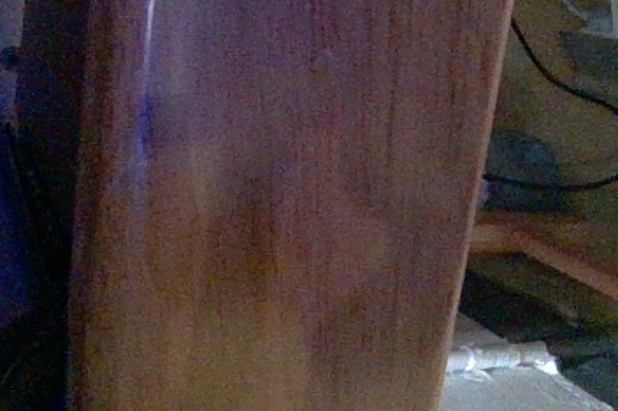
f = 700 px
fingers -> the wooden board at (290, 174): lateral, vertical, depth?
left: 0.4 inches, up: 1.2 inches, back: 0.5 inches
